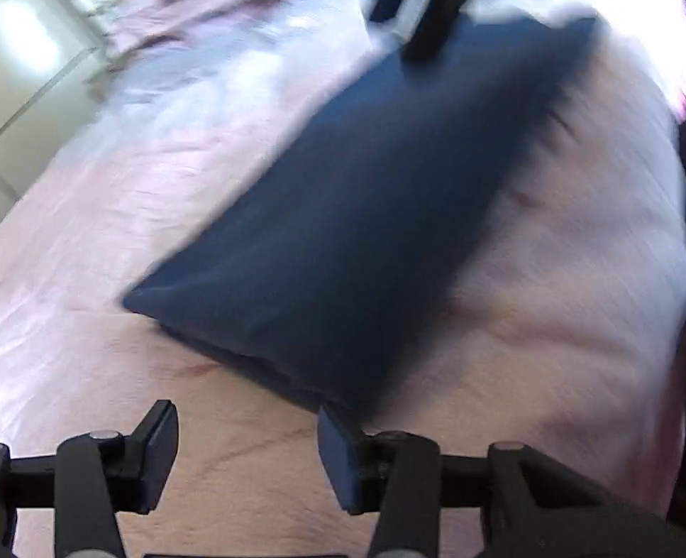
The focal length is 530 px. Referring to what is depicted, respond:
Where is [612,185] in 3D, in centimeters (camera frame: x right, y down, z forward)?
(12.8, -4.2, 22.2)

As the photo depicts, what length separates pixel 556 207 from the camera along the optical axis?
231 mm

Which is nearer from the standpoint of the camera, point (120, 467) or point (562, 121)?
point (120, 467)

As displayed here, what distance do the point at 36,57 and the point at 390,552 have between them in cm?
255.5

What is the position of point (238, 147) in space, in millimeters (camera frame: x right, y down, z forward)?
(-113, -146, 565)

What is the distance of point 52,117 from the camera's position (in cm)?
204.5

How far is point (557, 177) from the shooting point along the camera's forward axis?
0.794 ft

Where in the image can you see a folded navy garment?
[370, 229]

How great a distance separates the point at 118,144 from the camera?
0.966 metres

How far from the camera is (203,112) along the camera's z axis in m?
0.765

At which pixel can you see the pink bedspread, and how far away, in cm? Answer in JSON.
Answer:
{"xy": [86, 272], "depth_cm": 55.3}

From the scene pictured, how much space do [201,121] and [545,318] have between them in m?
0.654

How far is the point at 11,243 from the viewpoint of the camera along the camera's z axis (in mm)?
964

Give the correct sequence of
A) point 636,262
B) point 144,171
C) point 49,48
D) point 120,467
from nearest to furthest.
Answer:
point 120,467 < point 636,262 < point 144,171 < point 49,48

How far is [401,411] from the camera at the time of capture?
0.209 meters

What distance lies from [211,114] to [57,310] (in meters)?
0.368

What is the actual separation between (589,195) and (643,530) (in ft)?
0.623

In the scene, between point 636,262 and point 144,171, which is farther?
point 144,171

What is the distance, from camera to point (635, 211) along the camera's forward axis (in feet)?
0.688
